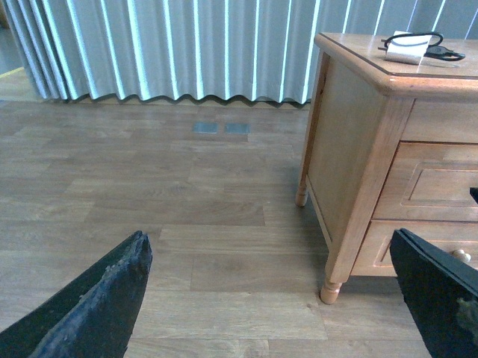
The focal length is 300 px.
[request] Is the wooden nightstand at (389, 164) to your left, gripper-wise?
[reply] No
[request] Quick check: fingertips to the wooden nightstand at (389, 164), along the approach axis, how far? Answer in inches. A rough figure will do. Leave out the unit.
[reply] 13
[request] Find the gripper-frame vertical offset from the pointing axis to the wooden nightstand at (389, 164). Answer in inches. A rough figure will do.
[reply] down 5
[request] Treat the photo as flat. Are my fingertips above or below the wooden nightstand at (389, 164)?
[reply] Below
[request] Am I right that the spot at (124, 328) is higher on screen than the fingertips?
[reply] No
